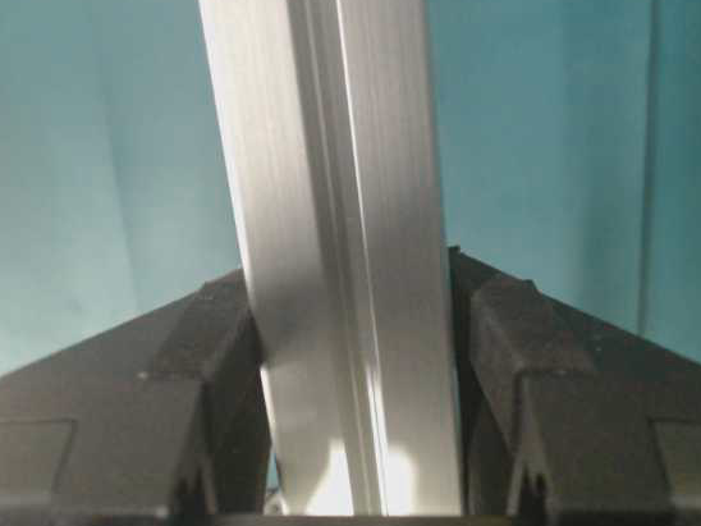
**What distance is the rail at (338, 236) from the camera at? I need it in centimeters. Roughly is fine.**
The camera is 12 cm from the rail at (338, 236).

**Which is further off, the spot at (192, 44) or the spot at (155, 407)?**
The spot at (192, 44) is deeper.

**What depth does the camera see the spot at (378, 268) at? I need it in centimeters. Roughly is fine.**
It's roughly 12 cm from the lens.

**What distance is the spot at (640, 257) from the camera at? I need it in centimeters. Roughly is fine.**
The spot at (640, 257) sits about 53 cm away.

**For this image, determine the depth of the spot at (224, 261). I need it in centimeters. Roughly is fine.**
That's 53 cm.

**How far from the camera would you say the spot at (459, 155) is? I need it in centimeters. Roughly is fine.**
The depth is 51 cm.

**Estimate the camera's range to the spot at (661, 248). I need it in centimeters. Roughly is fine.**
It's roughly 53 cm from the lens.

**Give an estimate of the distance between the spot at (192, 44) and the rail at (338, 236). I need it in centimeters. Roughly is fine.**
The distance is about 41 cm.

